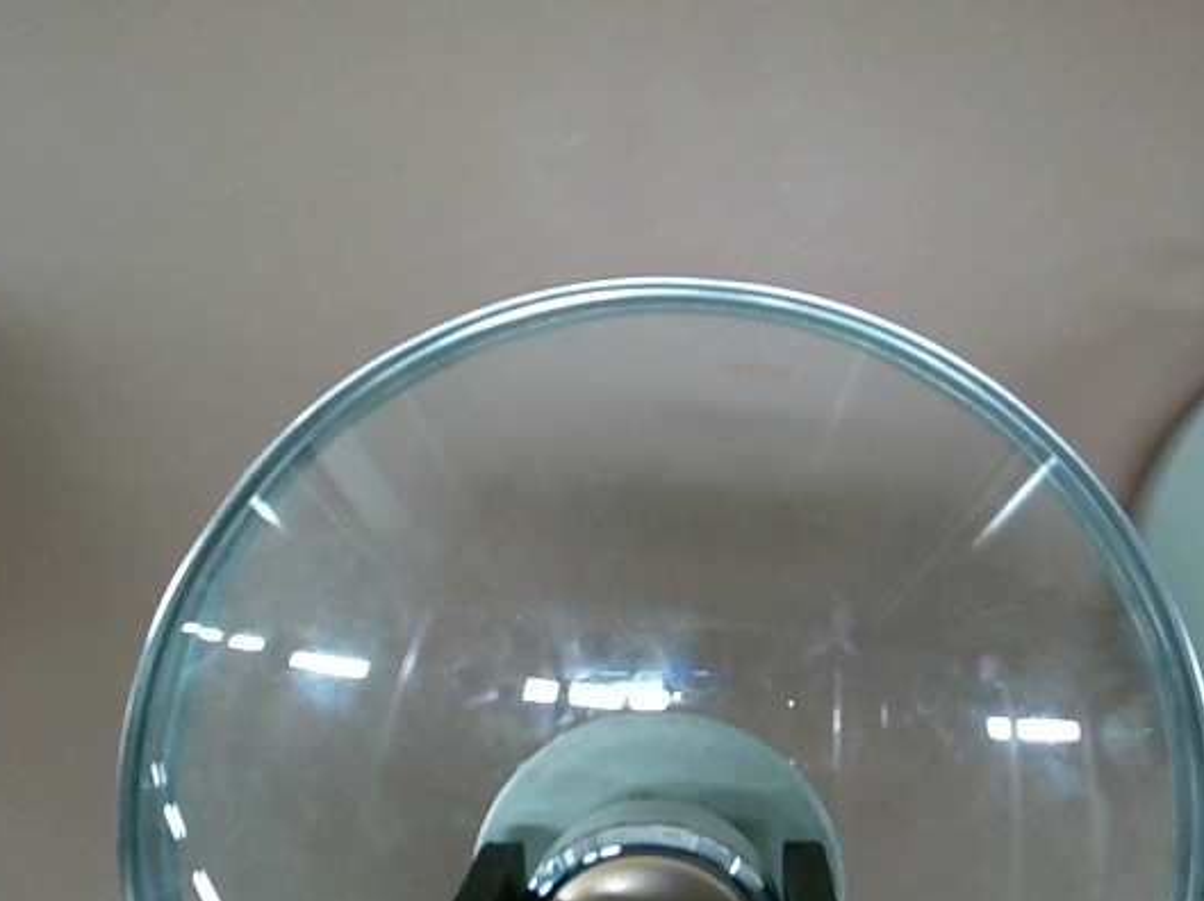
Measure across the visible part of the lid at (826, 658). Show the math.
Physical span ≈ 23.4 cm
Edges: (155, 624), (1196, 678)
Span in pixels = √((1196 - 155)² + (678 - 624)²) = 1042 px
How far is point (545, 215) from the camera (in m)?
0.433
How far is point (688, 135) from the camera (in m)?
0.424
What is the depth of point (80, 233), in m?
0.439
